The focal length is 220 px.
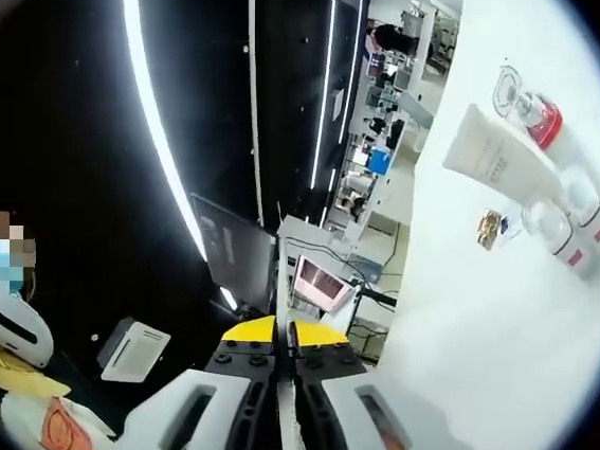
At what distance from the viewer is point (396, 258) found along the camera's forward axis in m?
3.439

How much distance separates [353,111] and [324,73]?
162.9cm

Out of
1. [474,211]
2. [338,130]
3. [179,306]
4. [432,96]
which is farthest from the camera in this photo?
[338,130]

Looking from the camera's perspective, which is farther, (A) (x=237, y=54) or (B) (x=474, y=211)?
(A) (x=237, y=54)

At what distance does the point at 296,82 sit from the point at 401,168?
2.478 m

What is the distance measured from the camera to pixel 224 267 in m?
0.982

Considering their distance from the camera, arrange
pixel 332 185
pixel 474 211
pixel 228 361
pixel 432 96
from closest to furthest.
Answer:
pixel 228 361, pixel 474 211, pixel 432 96, pixel 332 185

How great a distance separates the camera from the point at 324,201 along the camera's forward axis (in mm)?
6626

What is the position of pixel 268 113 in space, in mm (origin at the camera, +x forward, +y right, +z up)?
(3223, -483, 1765)

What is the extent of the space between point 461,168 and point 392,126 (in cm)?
265.5

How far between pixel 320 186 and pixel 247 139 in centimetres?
354.4

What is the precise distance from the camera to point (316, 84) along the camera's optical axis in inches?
160.47

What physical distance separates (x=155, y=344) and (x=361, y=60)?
729.3 centimetres

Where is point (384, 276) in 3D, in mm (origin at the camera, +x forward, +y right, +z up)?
(3695, 1503, -913)

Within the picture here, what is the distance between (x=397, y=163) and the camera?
8.451 ft

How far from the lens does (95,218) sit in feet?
4.664

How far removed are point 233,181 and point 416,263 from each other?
3032 millimetres

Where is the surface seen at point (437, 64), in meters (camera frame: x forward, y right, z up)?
(2.089, 1.997, 2.238)

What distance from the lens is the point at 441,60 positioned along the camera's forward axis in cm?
201.8

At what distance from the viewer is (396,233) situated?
3.826m

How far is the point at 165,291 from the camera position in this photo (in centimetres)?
260.4

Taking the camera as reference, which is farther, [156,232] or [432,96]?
[156,232]
